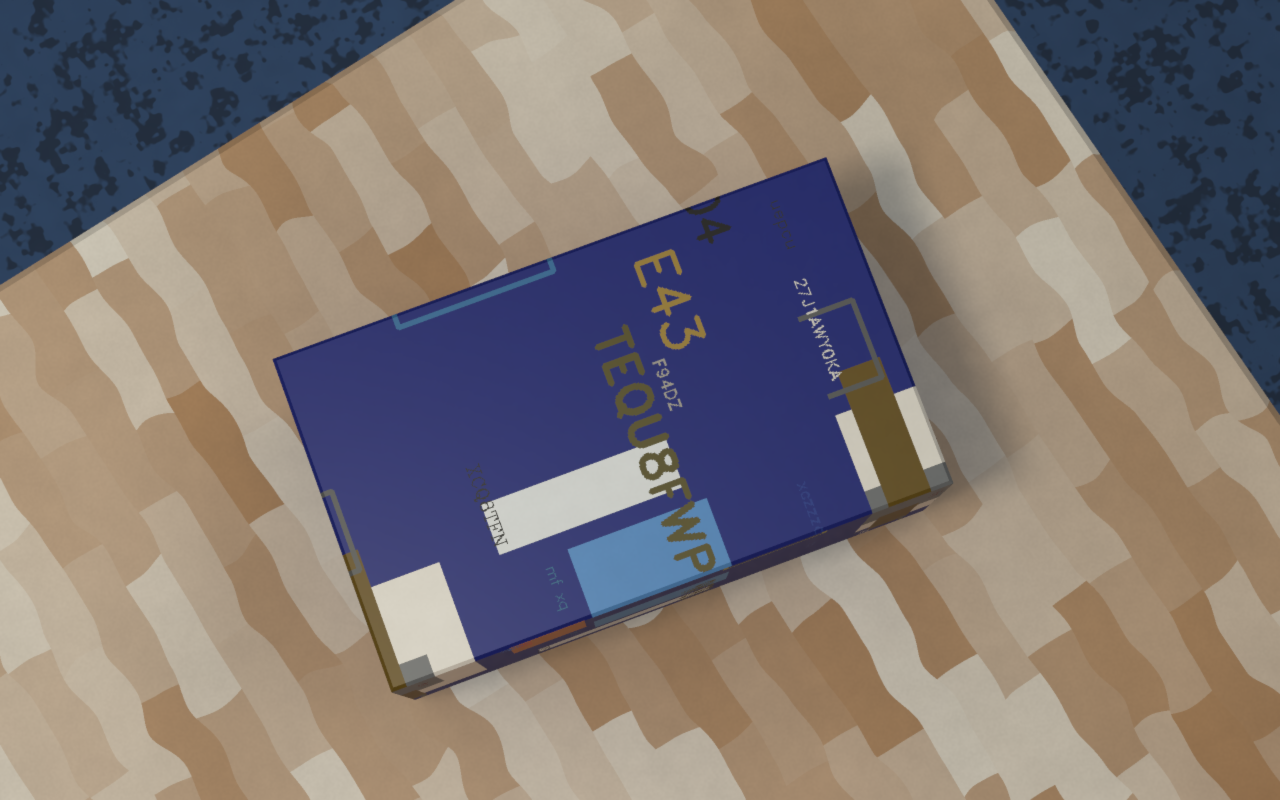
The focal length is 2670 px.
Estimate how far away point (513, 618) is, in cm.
56.3
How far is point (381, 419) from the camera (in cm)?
56.9
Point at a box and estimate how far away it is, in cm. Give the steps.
Position in the image: (612, 430)
Opposite edges: (334, 532), (892, 327)
Size in the image = √((892 − 334)² + (532 − 327)²) = 594 px
True size ≈ 12.7 cm
Distance = focal length × true size ÷ size in the image = 2670 × 12.7 ÷ 594 = 57.1 cm
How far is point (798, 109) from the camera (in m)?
0.642
